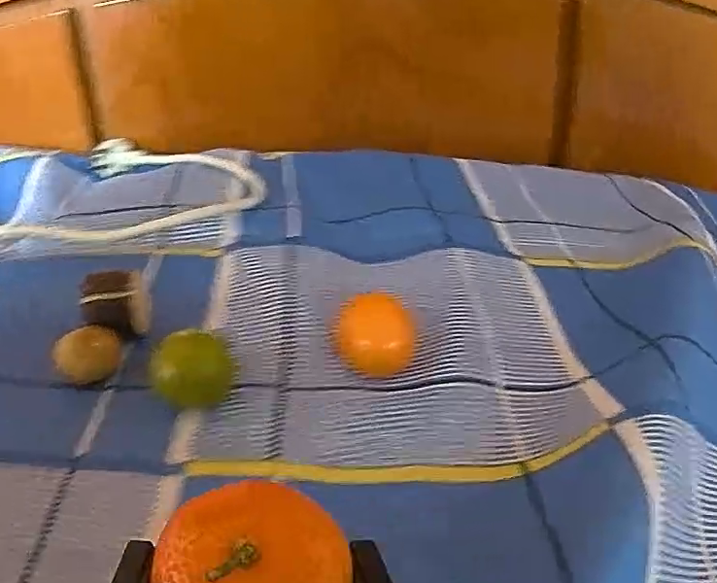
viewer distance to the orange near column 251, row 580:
87 millimeters
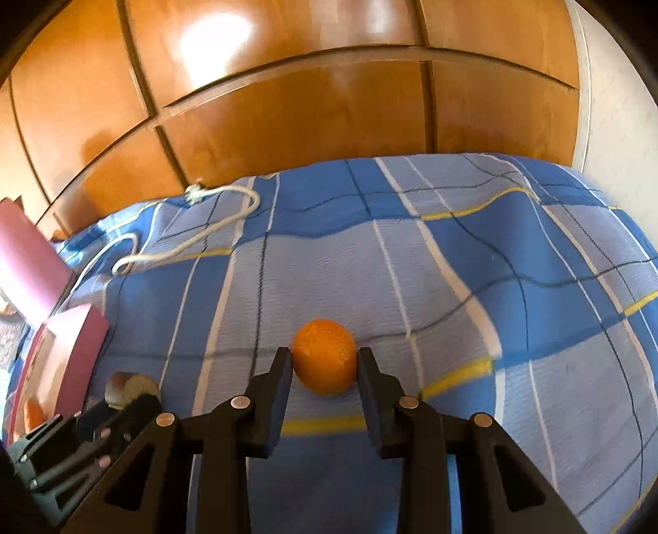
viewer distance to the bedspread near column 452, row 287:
152 millimeters
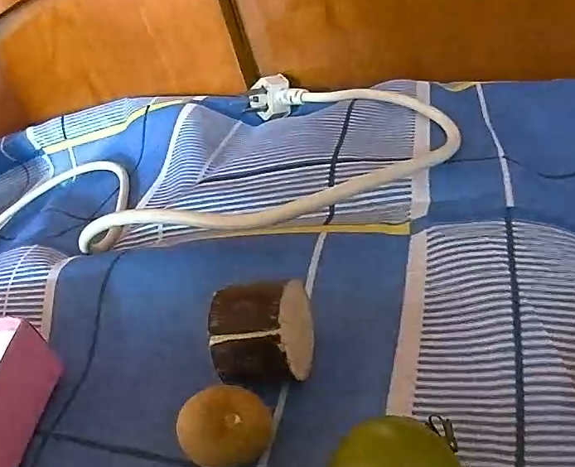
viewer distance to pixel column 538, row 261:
167 millimeters
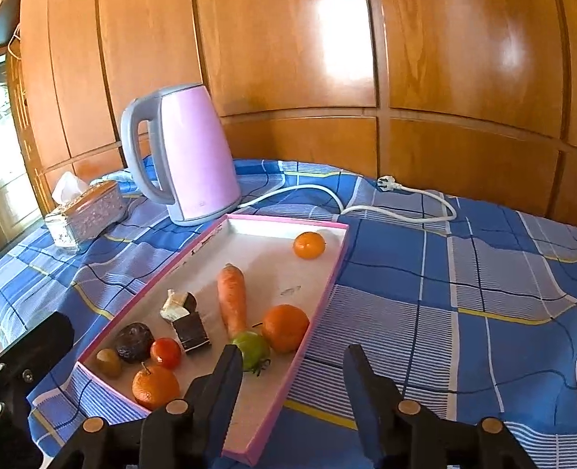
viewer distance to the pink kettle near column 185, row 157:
433 millimeters
